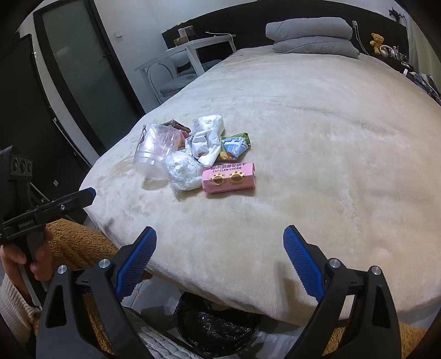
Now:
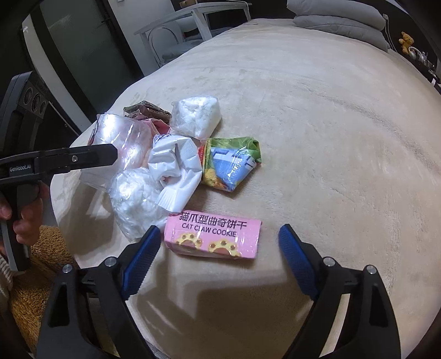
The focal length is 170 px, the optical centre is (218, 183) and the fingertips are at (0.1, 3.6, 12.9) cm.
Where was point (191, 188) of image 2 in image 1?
[216, 154]
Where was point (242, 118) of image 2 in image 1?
[237, 127]
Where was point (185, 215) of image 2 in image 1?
[213, 167]
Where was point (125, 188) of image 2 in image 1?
[177, 157]
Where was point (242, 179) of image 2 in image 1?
[241, 153]
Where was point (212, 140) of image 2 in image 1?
[222, 137]
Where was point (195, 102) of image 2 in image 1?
[209, 118]
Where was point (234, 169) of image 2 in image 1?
[236, 147]
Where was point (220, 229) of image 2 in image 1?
[233, 167]
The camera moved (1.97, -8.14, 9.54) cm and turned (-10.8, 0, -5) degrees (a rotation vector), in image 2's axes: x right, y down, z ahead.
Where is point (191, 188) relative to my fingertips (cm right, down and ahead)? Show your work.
In image 1: (216, 154)
Lens distortion: small
Corrected for the turn = (216, 154) rotated by (10.8, 0, 5) degrees = (220, 119)
Disparity in y = 119 − 188 = -69 px
Pixels from centre = 119 − 183 = -64 px
Depth = (focal length × move down − pixels from centre × move ahead) ÷ disparity = (170 × (-8.14) − (-64) × 9.54) ÷ (-69) = (-1383.8 − (-610.56)) ÷ (-69) = -773.24 ÷ (-69) = 11.2 cm
Right of the camera = (x − centre x) × depth ÷ focal length = (191 − 218) × 11.2 ÷ 170 = -1.8 cm
Down from the camera = (y − centre y) × depth ÷ focal length = (188 − 183) × 11.2 ÷ 170 = 0.3 cm
From the fingertips = (right, down, depth) − fingertips = (-1.8, 0.3, 11.2) − (0.1, 3.6, 12.9) = (-1.9, -3.3, -1.7) cm
Between the fingers? no
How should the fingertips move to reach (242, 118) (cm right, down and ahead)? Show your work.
In image 1: (237, 127)
Lens distortion: small
Corrected for the turn = (237, 127) rotated by (10.8, 0, 5) degrees = (245, 91)
Disparity in y = 91 − 118 = -27 px
Pixels from centre = 91 − 183 = -92 px
Depth = (focal length × move down − pixels from centre × move ahead) ÷ disparity = (170 × (-8.14) − (-92) × 9.54) ÷ (-27) = (-1383.8 − (-877.68)) ÷ (-27) = -506.12 ÷ (-27) = 18.7 cm
Right of the camera ≈ 2.8 cm
Down from the camera ≈ -7.5 cm
From the fingertips = (right, down, depth) − fingertips = (2.8, -7.5, 18.7) − (0.1, 3.6, 12.9) = (2.7, -11.1, 5.8) cm
Between the fingers? no
